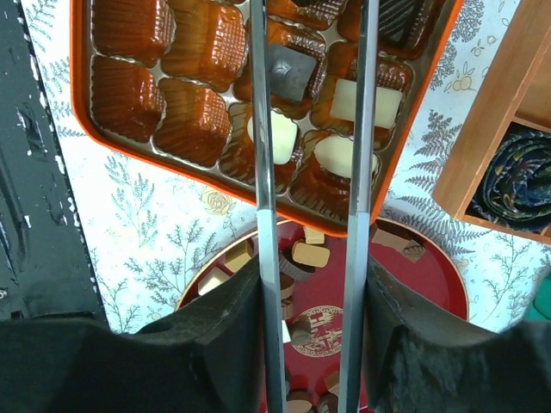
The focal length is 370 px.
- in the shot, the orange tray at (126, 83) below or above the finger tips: above
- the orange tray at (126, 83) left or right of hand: left
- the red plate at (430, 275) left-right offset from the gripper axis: right 11.7 cm
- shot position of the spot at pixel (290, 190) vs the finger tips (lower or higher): higher
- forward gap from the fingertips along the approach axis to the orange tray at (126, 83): 12.6 cm
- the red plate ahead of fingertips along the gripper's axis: 11.1 cm
